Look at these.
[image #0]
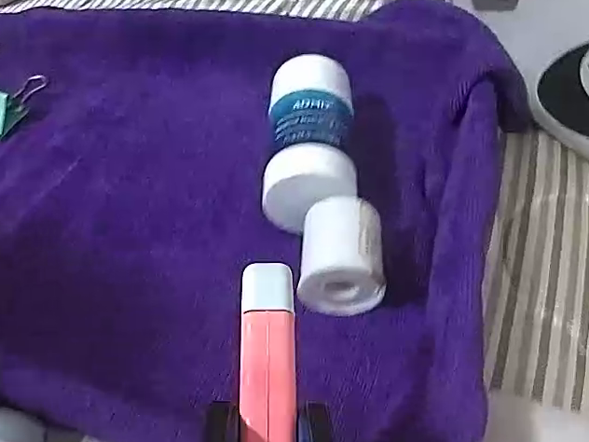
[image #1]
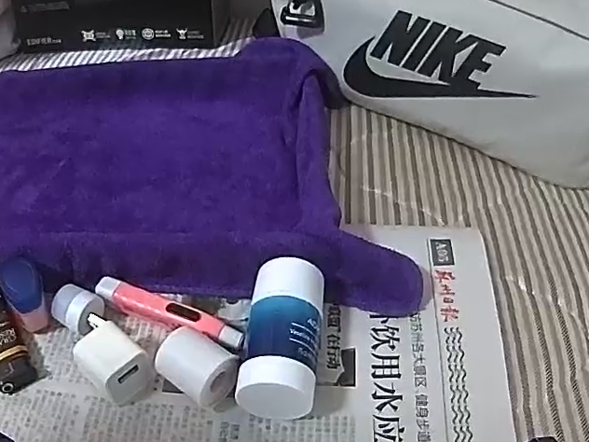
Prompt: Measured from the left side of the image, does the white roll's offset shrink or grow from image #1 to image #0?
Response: Grow.

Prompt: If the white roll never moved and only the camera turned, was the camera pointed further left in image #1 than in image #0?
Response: No.

